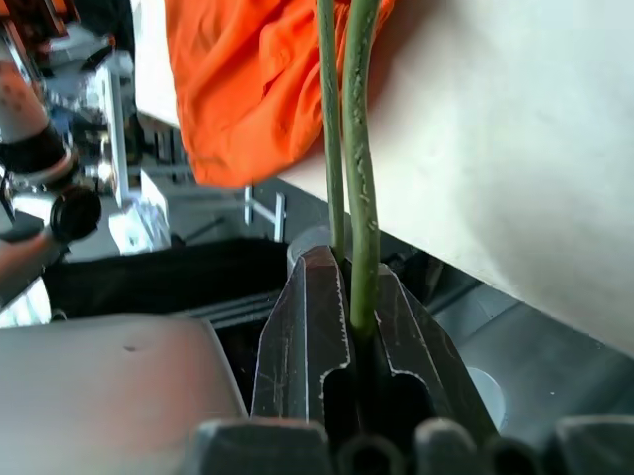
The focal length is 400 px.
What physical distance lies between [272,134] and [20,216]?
30.2cm

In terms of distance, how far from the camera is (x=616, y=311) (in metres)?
0.108

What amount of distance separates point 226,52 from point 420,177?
0.172m

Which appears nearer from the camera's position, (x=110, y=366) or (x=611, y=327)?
(x=611, y=327)

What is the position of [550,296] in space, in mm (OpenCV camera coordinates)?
(73, 18, 123)

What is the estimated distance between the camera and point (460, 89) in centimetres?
13.9

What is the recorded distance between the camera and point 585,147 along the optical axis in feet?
0.359

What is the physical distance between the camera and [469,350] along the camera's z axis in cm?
29.2

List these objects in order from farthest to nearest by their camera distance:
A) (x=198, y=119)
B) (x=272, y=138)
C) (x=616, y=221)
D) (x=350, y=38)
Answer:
(x=198, y=119) > (x=272, y=138) > (x=616, y=221) > (x=350, y=38)

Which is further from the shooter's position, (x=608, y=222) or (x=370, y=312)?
(x=608, y=222)

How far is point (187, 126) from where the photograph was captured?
37.8cm

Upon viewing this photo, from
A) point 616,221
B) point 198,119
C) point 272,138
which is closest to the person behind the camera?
point 616,221

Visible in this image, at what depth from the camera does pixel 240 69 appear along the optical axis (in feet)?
0.893

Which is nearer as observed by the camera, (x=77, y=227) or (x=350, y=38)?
(x=350, y=38)

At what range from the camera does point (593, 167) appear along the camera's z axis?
108mm

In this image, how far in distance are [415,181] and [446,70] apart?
4.3cm

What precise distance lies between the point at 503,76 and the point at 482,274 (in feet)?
0.220

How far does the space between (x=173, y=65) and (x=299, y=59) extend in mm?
227

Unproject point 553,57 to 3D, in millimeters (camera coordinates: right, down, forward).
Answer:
(68, -52, 113)

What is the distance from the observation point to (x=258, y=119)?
9.67 inches

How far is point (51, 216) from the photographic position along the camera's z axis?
38.4cm

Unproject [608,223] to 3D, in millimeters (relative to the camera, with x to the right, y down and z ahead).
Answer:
(79, -4, 107)

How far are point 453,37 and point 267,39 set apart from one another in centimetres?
11.1
